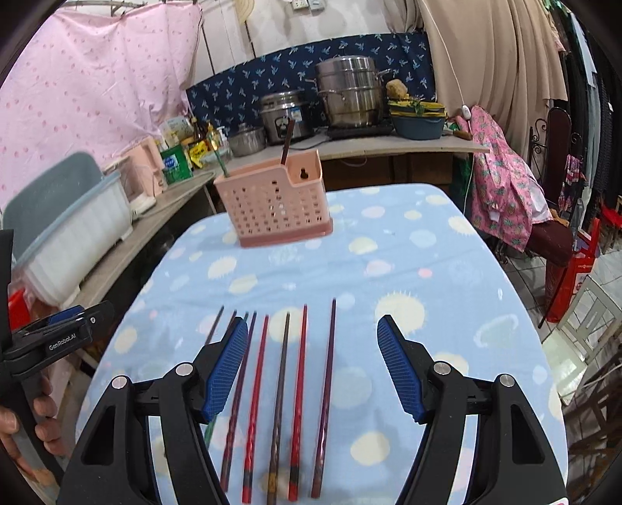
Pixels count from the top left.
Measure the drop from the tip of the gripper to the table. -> Around 0.134 metres.
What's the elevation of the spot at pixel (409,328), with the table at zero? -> Around 0.000 metres.
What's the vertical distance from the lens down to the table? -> Around 0.241 metres.
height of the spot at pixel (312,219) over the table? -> Around 0.033 metres.
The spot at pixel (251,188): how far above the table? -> Around 0.117 metres.
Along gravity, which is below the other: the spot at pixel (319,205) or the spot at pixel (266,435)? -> The spot at pixel (266,435).
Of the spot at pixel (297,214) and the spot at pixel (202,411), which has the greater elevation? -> The spot at pixel (202,411).
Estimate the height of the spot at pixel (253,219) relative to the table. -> Around 0.055 metres.
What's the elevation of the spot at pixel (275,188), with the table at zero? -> Around 0.108 metres.
